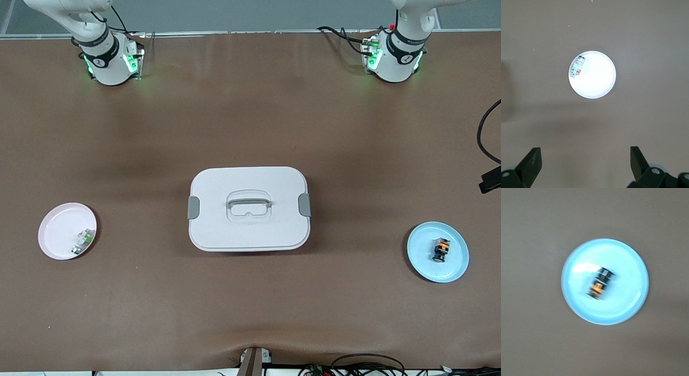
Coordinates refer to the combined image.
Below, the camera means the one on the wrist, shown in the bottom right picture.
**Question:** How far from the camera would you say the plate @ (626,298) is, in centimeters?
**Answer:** 53.8 cm

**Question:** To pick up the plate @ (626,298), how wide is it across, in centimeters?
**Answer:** 19.1 cm

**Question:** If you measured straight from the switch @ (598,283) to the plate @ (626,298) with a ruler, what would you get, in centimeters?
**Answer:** 7.4 cm

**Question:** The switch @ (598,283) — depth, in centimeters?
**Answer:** 50.1 cm

